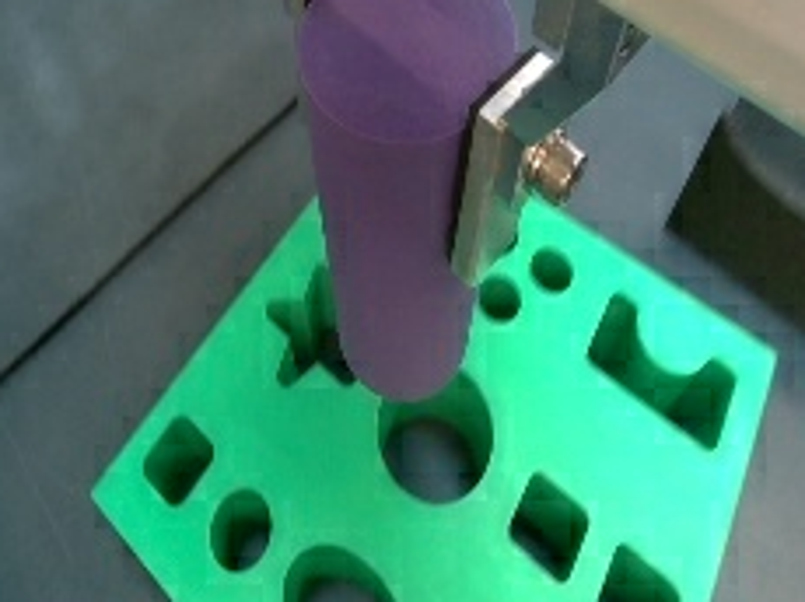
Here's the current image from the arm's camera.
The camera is 0.284 meters above the tabletop.
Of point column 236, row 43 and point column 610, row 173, point column 610, row 173 is lower.
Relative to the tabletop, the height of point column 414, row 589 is 0.048 meters.
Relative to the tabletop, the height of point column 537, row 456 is 0.048 meters.
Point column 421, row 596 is 0.048 meters above the tabletop.
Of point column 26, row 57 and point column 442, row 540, point column 442, row 540 is lower.
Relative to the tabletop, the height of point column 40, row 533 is 0.000 meters.
